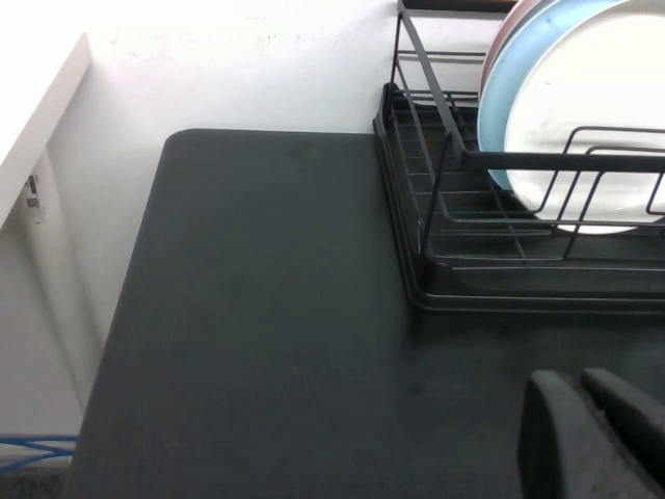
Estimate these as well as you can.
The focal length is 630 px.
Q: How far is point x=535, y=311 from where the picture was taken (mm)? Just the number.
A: 482
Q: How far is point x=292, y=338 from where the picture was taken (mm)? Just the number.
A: 445
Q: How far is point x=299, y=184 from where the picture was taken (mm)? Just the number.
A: 603
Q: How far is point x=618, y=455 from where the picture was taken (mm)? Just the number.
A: 82
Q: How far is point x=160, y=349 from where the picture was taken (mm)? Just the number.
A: 431
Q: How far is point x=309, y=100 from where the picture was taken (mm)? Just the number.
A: 675
